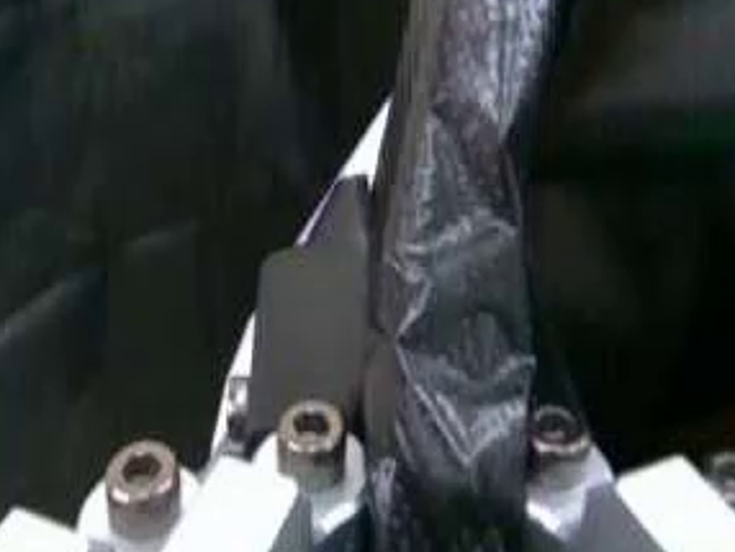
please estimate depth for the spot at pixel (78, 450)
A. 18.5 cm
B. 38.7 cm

B.

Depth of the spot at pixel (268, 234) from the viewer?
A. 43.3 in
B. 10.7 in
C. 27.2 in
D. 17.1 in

D.

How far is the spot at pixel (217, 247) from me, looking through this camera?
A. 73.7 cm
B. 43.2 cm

B.

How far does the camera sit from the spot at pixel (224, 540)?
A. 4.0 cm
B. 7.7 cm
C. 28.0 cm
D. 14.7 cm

B.

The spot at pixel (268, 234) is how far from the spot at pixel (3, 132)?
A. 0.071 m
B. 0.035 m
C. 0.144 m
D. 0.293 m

C.

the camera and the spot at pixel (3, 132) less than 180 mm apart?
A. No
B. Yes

A.

